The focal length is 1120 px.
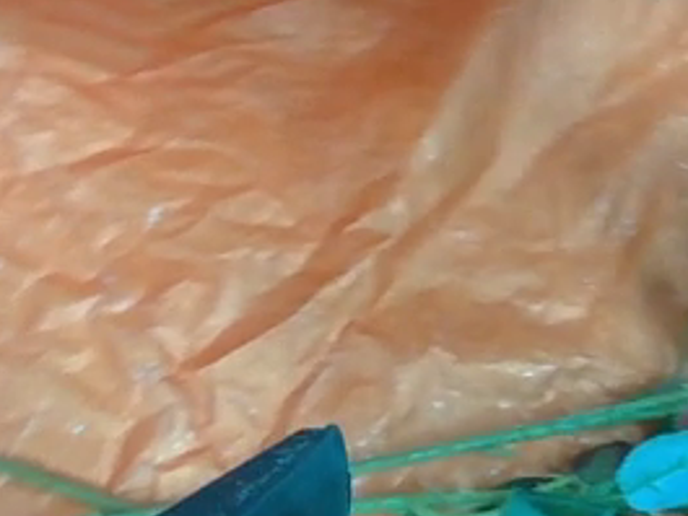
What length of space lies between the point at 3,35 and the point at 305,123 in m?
0.094

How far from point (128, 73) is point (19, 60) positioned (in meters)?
0.032

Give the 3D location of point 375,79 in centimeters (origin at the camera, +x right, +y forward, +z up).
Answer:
(1.2, 38.9, 6.0)

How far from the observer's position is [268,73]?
39.5 centimetres

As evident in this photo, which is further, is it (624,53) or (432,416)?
(624,53)

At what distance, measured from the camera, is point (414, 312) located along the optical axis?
0.377 meters

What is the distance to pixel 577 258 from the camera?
15.19 inches

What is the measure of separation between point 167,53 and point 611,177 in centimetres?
15.4

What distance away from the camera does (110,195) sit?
1.264ft

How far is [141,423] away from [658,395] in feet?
0.530

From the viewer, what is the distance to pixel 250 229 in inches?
15.01

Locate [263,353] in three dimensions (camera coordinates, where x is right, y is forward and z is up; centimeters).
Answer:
(-2.3, 37.1, -3.1)

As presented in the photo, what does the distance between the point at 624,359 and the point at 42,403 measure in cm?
18.4

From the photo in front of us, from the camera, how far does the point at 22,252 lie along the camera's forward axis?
0.379m

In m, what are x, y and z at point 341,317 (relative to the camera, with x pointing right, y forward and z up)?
(0.001, 0.375, -0.020)

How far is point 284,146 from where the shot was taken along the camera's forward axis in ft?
1.274

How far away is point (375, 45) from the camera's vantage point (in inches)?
15.43

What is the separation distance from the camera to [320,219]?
0.381 metres

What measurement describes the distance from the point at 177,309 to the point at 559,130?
143 mm
